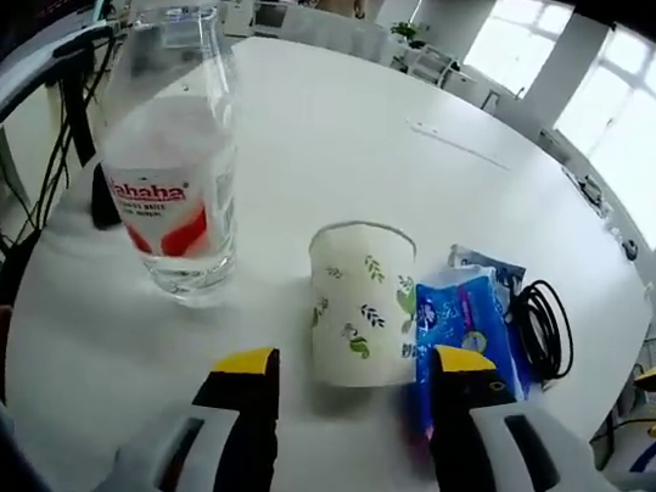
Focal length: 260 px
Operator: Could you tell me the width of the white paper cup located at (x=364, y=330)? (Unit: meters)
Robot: About 0.049 m
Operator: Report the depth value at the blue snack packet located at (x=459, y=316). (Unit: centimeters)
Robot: About 16.1 cm
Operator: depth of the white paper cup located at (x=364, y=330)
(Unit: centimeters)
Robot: About 10.7 cm
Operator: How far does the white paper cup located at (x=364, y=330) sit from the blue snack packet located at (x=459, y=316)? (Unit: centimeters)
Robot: About 8.7 cm
